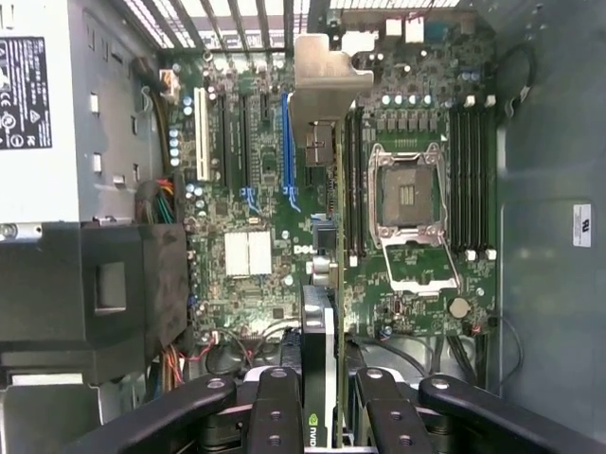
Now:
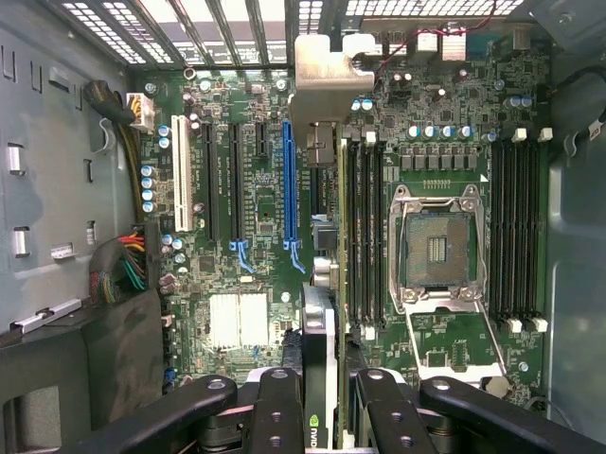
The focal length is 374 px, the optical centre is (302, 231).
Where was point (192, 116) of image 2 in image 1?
[210, 89]
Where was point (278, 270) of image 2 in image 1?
[279, 212]
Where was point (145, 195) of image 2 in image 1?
[172, 152]
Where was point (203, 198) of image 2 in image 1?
[218, 155]
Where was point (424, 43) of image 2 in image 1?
[391, 29]
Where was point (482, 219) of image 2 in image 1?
[443, 171]
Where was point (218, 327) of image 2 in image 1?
[231, 259]
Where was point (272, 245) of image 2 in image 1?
[274, 193]
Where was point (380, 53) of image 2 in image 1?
hidden
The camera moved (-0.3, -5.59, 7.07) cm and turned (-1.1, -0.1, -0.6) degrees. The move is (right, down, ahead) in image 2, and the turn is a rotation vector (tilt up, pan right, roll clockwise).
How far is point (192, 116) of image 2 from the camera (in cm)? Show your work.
In image 1: (210, 89)
Lens distortion: small
With the camera's turn undone = (210, 89) rotated by (1.1, 0.1, 0.6) degrees = (212, 80)
Shift in y = 80 - 116 = -36 px
Pixels from centre = 80 - 231 = -151 px
Depth = (focal length * move down - pixels from centre * move ahead) / shift = (374 * (-5.59) - (-151) * 7.07) / (-36) = (-2090.66 - (-1067.57)) / (-36) = -1023.09 / (-36) = 28.4 cm
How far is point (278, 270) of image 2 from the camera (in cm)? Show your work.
In image 1: (279, 212)
Lens distortion: small
With the camera's turn undone = (279, 212) rotated by (1.1, 0.1, 0.6) degrees = (280, 205)
Shift in y = 205 - 270 = -65 px
Pixels from centre = 205 - 231 = -26 px
Depth = (focal length * move down - pixels from centre * move ahead) / shift = (374 * (-5.59) - (-26) * 7.07) / (-65) = (-2090.66 - (-183.82)) / (-65) = -1906.84 / (-65) = 29.3 cm
